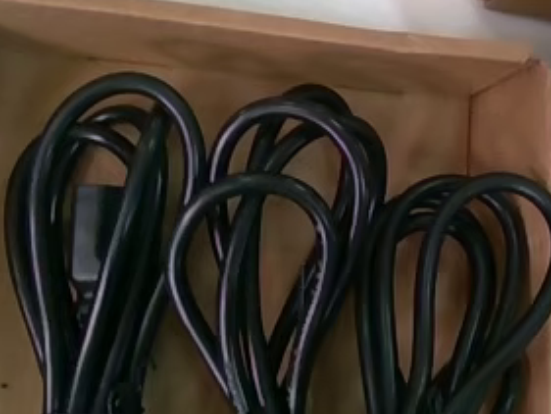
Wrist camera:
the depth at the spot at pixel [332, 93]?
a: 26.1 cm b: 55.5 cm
a
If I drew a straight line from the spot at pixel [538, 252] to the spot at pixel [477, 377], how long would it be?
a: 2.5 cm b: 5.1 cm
b
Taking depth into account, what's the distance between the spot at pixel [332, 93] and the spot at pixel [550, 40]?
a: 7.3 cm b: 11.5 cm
b
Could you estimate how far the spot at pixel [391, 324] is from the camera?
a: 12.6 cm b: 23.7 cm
b
